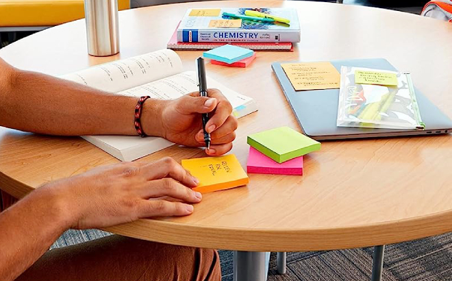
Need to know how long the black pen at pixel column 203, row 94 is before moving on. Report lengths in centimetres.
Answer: 13.8 cm
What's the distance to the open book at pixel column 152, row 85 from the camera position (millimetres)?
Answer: 1552 mm
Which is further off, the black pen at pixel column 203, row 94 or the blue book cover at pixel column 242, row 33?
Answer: The blue book cover
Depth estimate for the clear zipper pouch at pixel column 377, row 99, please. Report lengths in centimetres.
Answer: 146.6 cm
